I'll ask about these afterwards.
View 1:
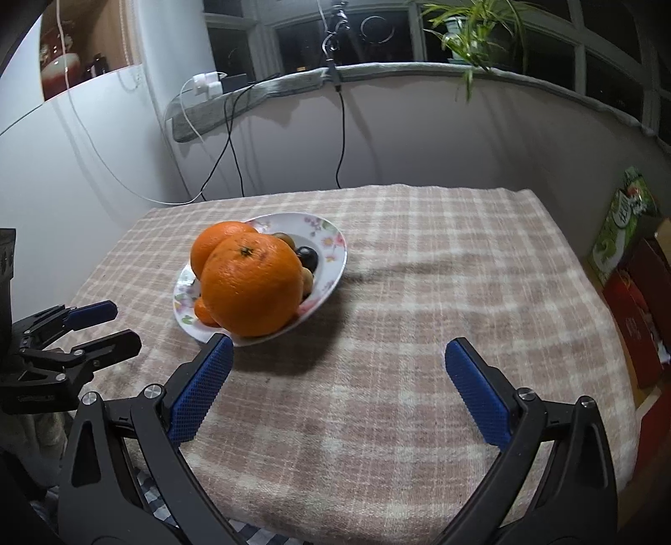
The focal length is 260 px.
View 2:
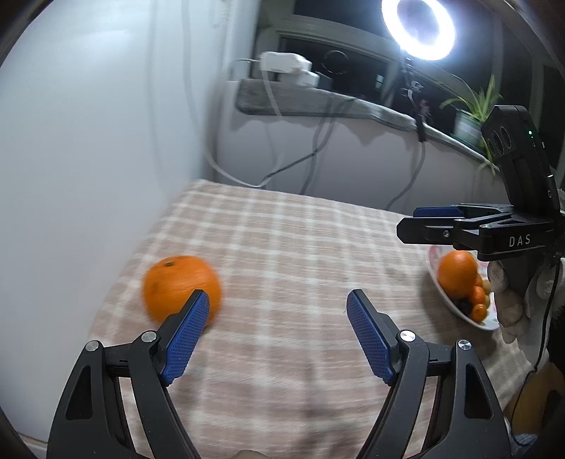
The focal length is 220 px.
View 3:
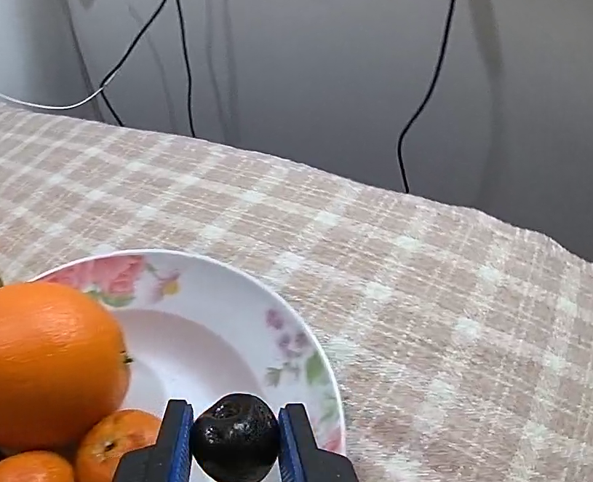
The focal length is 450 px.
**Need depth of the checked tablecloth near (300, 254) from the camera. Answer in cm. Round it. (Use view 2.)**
27

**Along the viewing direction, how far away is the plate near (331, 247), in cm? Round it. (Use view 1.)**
25

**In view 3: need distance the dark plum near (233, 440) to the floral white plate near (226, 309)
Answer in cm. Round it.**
8

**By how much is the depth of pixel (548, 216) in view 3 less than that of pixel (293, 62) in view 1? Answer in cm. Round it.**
60

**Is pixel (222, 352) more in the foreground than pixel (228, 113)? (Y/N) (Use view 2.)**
Y

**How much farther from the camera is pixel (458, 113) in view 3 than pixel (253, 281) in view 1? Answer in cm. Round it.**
22

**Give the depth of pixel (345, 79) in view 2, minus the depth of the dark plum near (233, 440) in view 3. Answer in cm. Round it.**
86

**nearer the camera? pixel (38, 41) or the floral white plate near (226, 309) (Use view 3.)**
floral white plate near (226, 309)

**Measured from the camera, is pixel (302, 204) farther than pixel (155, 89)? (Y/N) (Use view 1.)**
N

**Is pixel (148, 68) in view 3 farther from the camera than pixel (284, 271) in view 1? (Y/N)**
Y

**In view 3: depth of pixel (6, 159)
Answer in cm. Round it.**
34

